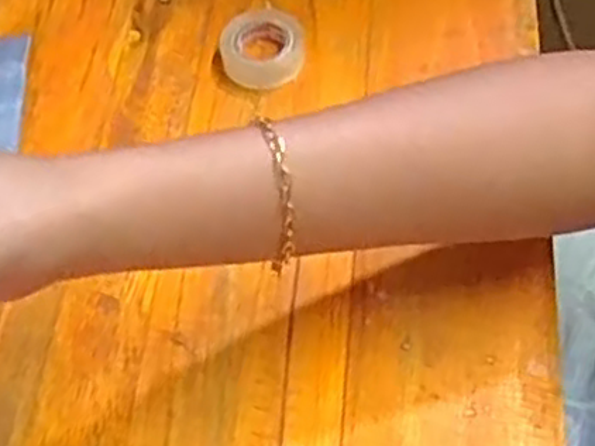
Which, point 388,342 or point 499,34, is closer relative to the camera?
point 388,342

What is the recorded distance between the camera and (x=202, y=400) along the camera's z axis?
1.238ft

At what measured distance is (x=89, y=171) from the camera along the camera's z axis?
27.4 cm

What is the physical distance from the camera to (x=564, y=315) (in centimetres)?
60.5

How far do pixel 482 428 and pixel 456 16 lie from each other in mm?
227

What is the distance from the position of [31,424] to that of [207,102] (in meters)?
0.178

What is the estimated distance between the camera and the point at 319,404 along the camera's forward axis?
373mm

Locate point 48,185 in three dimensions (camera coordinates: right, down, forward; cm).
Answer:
(-7.3, -1.1, 26.8)

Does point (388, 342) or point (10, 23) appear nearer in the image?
point (388, 342)

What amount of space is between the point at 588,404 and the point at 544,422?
0.235m

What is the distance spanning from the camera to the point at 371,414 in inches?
14.52

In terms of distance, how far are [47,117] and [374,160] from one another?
217 mm

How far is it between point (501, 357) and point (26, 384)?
199 mm

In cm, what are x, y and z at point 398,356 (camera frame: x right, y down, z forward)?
(4.2, 5.6, 38.1)

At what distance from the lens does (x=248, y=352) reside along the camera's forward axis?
1.268 feet

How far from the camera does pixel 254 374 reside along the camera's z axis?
38.1 cm

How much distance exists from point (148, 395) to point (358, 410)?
8.7cm

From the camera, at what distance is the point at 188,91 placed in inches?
18.31

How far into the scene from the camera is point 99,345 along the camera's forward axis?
0.392 m

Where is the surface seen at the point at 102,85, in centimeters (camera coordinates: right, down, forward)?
(-10.0, -7.0, 47.0)
